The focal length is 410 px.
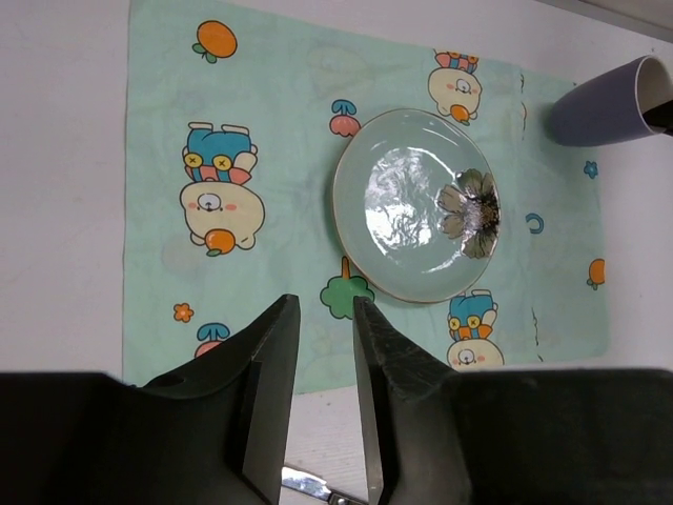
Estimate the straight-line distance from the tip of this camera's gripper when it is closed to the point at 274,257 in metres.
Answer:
0.237

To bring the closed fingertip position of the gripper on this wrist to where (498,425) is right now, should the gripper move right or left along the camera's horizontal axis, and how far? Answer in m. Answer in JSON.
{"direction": "right", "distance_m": 0.018}

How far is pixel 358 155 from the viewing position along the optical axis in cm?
40.8

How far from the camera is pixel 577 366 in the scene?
0.505 m

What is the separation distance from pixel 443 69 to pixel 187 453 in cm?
49.8

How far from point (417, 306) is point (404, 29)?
304 millimetres

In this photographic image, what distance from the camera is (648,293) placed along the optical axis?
1.859 ft

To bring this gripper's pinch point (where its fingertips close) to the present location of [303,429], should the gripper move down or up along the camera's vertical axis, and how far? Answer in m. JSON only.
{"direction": "down", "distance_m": 0.141}

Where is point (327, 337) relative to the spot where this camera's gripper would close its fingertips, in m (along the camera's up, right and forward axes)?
(-0.059, -0.006, 0.243)

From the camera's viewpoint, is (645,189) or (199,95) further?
(645,189)

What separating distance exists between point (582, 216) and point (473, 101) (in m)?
0.209

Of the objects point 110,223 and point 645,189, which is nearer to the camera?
point 110,223

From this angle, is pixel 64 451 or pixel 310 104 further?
pixel 310 104

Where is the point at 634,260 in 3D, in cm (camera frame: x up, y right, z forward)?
(-0.3, 40.6, 56.0)

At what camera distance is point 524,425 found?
1.24 inches

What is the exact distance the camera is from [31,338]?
308mm

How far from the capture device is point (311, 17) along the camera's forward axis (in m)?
0.413

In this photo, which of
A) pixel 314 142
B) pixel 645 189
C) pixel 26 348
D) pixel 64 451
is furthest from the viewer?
pixel 645 189

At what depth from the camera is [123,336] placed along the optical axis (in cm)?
33.0

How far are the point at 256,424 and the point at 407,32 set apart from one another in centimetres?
47.8

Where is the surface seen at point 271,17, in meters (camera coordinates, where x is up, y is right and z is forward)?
(0.234, -0.066, 0.397)

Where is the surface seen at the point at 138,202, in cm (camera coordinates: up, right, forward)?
(4.7, -16.8, 34.1)

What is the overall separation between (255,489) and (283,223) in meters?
0.317

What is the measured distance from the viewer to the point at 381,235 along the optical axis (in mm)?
417

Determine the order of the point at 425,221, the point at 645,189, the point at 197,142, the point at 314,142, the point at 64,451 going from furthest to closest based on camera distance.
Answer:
the point at 645,189 > the point at 425,221 > the point at 314,142 > the point at 197,142 > the point at 64,451

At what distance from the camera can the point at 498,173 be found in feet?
1.581

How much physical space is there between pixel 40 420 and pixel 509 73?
577 mm
